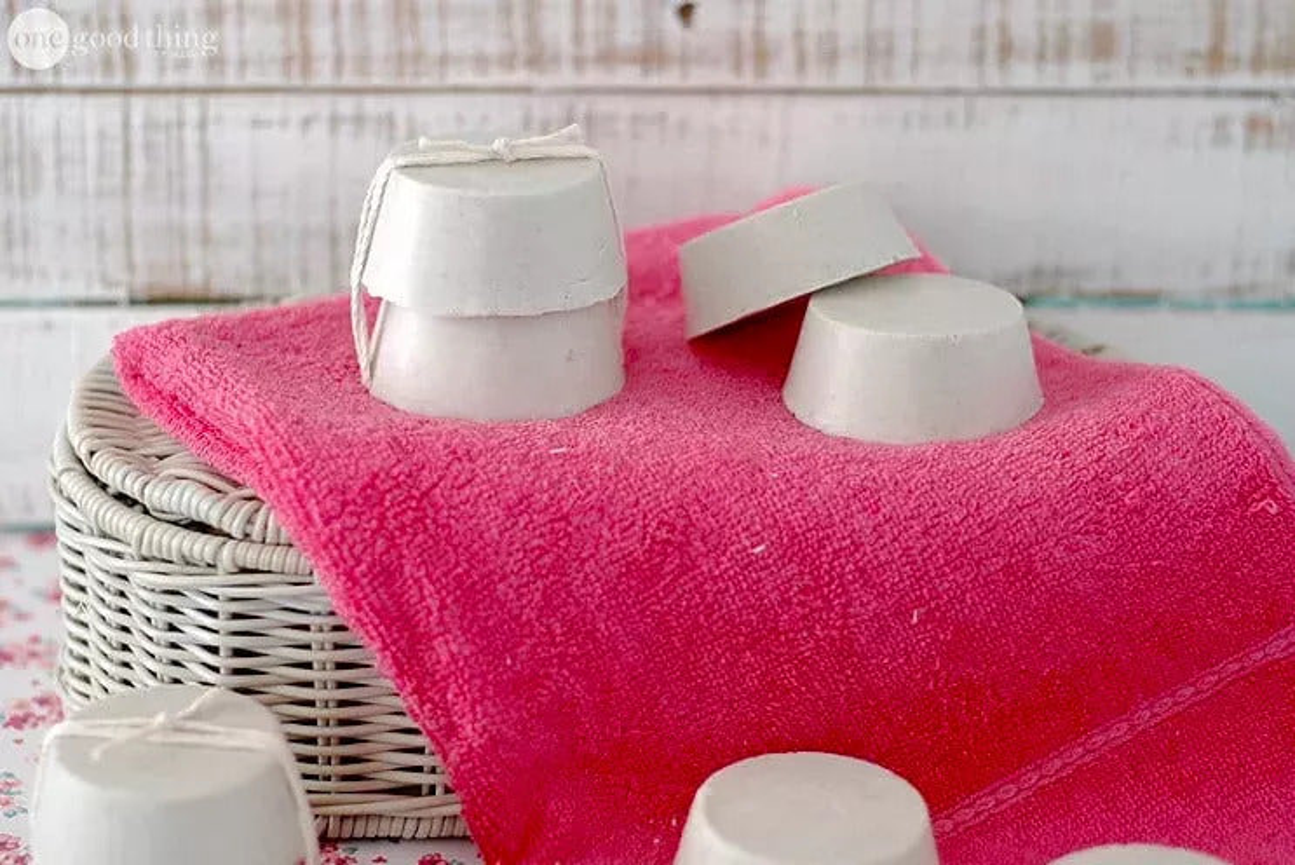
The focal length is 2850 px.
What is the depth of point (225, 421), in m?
0.783
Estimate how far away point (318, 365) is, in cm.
83.2
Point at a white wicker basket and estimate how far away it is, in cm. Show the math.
Pixel: (225, 616)
Edge pixels: (58, 438), (438, 836)
Span in the image = √((438 - 58)² + (836 - 438)²) = 550 px
Physical span ≈ 15.0 cm
Distance = focal length × physical span / span in the image = 2850 × 15.0 / 550 = 77.7 cm
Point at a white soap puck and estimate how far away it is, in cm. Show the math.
Pixel: (914, 361)
Edge pixels: (792, 361), (1032, 360)
Span in the image = √((1032 - 792)² + (361 - 360)²) = 240 px
Physical span ≈ 6.8 cm
Distance = focal length × physical span / span in the image = 2850 × 6.8 / 240 = 80.8 cm
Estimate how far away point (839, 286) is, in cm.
84.0
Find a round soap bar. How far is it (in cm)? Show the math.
Pixel: (497, 239)
Edge pixels: (372, 246), (619, 232)
Span in the image = √((619 - 372)² + (246 - 232)²) = 247 px
Physical span ≈ 6.8 cm
Distance = focal length × physical span / span in the image = 2850 × 6.8 / 247 = 78.5 cm
